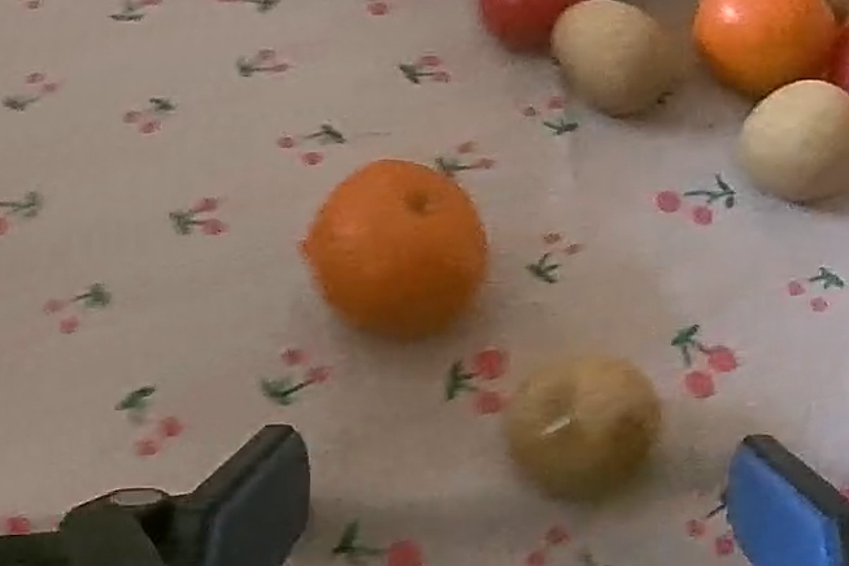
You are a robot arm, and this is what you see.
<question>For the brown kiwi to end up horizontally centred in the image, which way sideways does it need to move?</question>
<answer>left</answer>
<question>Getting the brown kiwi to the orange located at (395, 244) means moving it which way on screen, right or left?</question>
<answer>left</answer>
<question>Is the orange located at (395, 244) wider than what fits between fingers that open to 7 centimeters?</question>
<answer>no</answer>
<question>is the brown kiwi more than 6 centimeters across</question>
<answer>no</answer>
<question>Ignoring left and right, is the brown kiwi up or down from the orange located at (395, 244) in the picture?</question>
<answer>down</answer>
